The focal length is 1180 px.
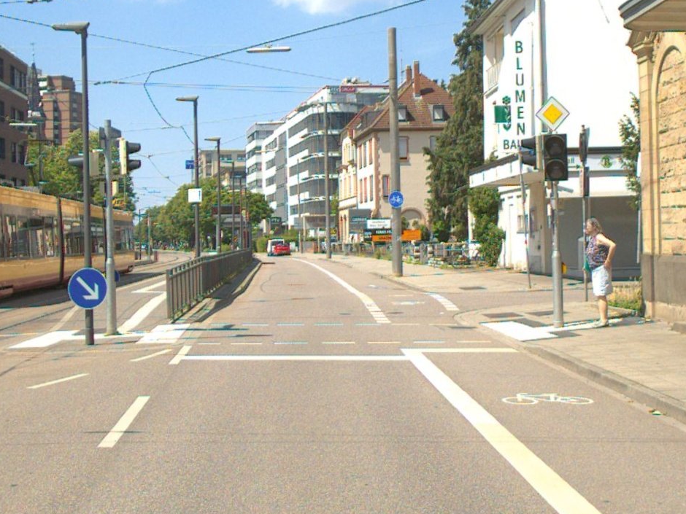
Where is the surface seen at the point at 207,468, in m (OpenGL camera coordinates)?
(-0.96, -1.43, -8.36)

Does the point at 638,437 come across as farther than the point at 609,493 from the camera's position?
Yes

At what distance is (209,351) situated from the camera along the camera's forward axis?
17053 millimetres

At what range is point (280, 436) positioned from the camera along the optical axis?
9.58 metres

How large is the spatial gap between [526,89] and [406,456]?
34274 mm

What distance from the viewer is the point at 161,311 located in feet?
80.9

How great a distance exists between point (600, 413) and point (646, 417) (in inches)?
16.9

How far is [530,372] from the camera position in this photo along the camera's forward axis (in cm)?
1451

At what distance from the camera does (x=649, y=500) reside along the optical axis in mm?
7309

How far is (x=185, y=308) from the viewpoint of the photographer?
2389 centimetres

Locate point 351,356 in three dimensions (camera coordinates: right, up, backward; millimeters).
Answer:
(110, -1294, -16136)

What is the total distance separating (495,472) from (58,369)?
26.6 feet

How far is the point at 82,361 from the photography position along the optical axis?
15988 mm

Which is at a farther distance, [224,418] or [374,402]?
[374,402]

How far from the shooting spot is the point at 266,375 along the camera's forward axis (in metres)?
14.1

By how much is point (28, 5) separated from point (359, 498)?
16294mm

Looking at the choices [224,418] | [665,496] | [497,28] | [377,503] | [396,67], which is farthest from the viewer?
[497,28]

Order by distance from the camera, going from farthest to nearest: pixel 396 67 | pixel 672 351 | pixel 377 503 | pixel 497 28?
1. pixel 497 28
2. pixel 396 67
3. pixel 672 351
4. pixel 377 503

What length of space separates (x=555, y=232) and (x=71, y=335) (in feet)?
73.1

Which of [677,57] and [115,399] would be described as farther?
[677,57]

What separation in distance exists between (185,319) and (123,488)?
15.4 m

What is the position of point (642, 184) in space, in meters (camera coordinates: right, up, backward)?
(5.05, 1.17, -20.00)

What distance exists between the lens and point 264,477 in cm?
784
